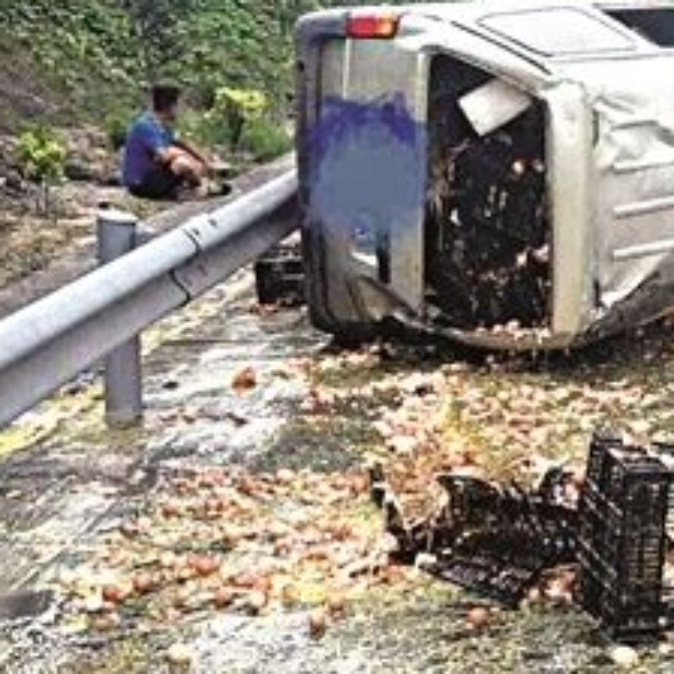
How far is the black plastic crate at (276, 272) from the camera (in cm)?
816.4
